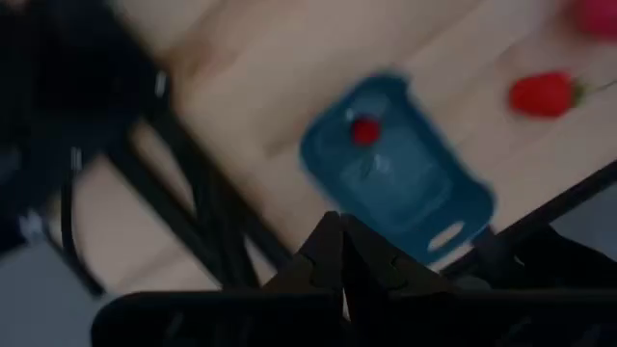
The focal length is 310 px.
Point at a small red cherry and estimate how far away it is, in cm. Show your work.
Position in the image: (364, 126)
Edge pixels: (352, 131), (380, 131)
Span in the image = 380 − 352 = 28 px
Real span ≈ 2.5 cm
Depth = focal length × real span ÷ span in the image = 310 × 2.5 ÷ 28 = 27.7 cm
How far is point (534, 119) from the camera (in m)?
0.28
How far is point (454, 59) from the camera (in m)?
0.28
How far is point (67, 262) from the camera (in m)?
0.33
